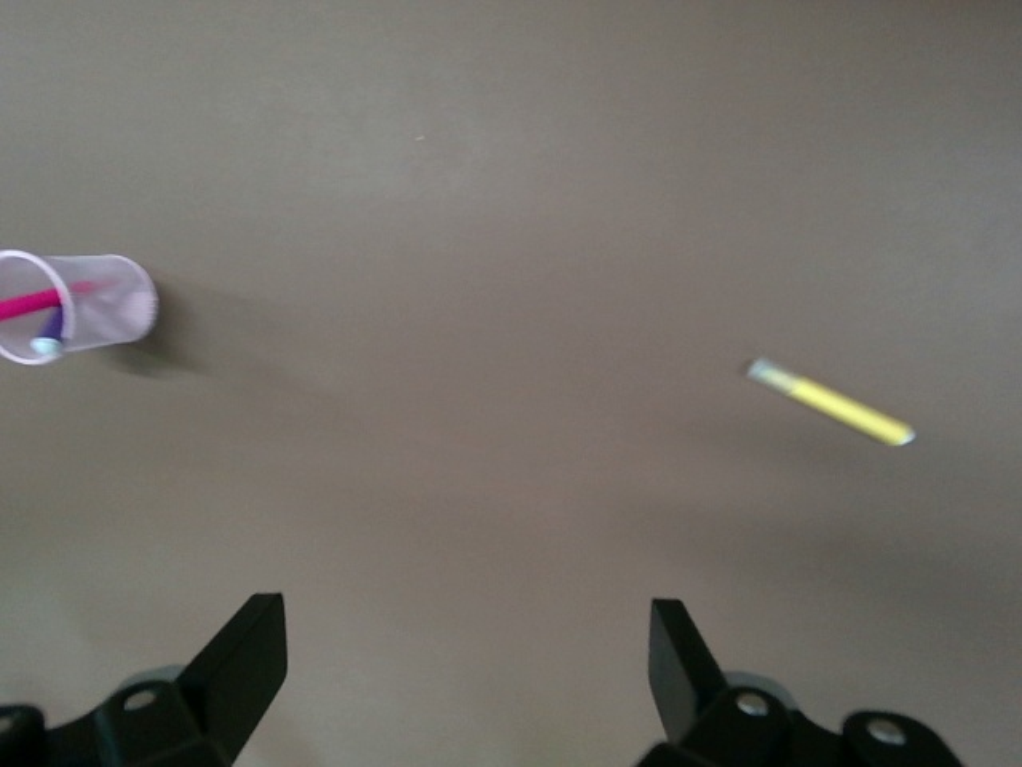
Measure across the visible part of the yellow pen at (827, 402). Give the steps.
True size ≈ 13.7 cm
Edge pixels: (749, 366), (910, 440)
Size in the image = √((910 − 749)² + (440 − 366)²) = 177 px
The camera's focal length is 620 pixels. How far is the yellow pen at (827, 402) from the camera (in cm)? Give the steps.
Distance = focal length × true size / size in the image = 620 × 13.7 / 177 = 48.0 cm
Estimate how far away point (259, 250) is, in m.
0.546
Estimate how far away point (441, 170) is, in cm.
50.6
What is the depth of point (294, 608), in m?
0.614
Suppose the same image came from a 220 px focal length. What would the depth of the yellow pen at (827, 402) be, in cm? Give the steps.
Distance = focal length × true size / size in the image = 220 × 13.7 / 177 = 17.0 cm
